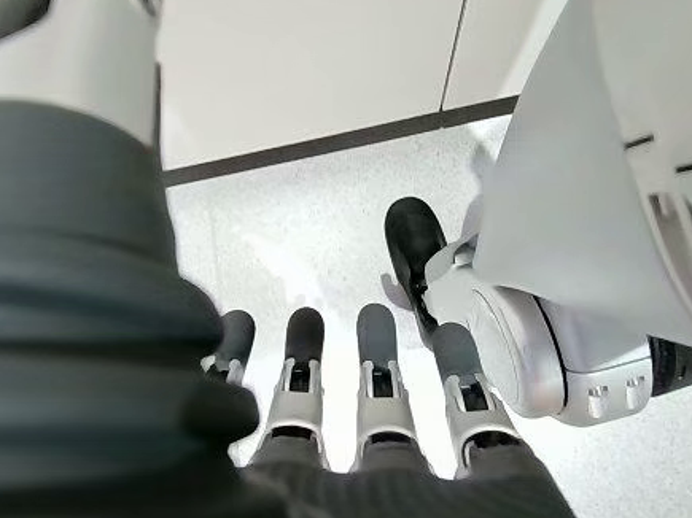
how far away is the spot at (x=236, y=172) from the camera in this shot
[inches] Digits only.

21.2

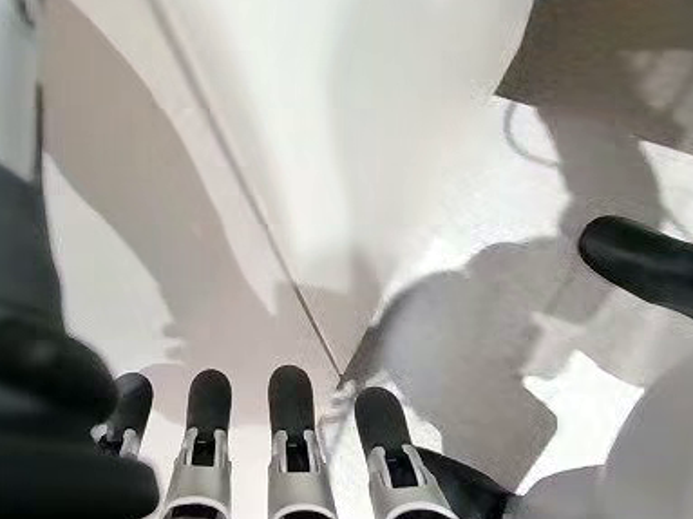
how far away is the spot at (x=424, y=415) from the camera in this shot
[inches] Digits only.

21.6

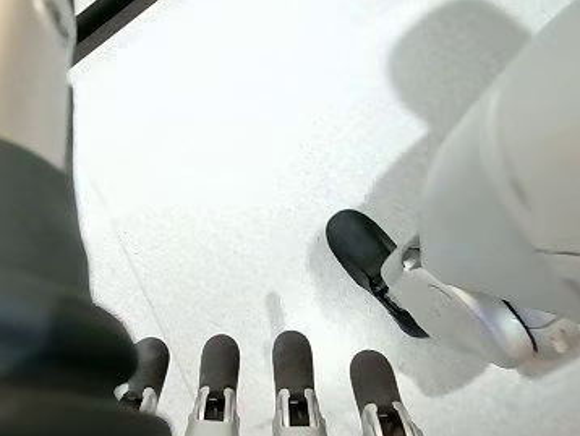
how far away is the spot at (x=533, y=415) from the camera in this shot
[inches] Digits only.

22.7

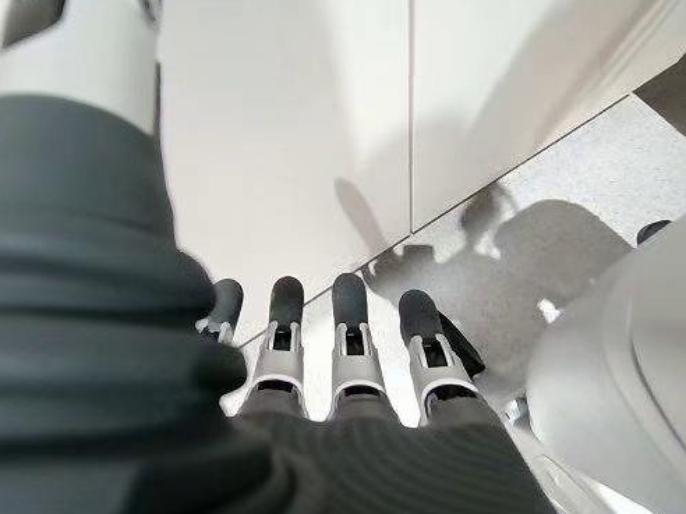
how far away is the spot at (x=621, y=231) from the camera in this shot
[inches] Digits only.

21.8

